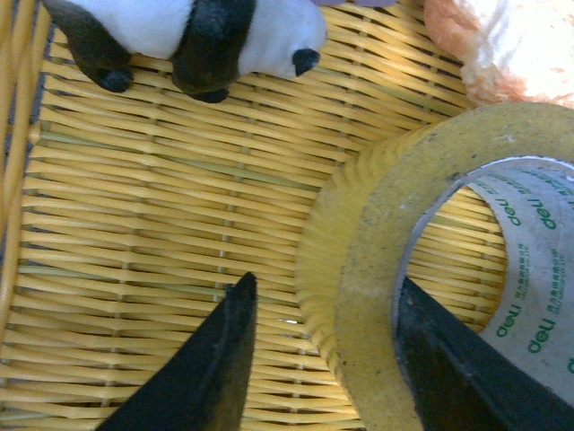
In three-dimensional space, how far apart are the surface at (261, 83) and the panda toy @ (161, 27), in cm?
I'd say 4.7 cm.

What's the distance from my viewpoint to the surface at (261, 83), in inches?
Roughly 5.1 in.

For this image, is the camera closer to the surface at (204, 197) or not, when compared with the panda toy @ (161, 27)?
nope

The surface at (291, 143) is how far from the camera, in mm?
Close to 134 mm.

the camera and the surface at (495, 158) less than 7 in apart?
yep

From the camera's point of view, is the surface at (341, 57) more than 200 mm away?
nope

